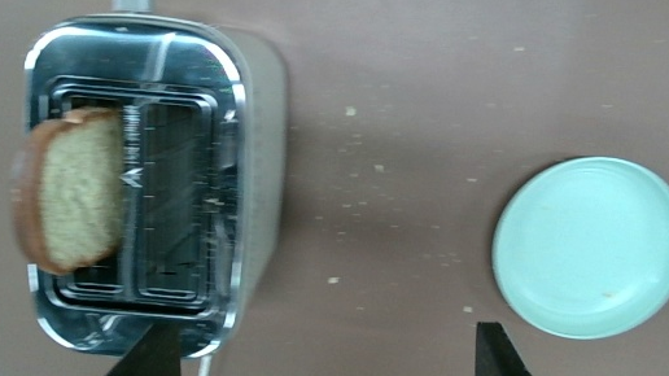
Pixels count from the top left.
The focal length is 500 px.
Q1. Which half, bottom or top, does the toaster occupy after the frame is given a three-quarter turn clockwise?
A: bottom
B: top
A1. A

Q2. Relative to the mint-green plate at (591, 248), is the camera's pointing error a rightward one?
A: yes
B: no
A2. B

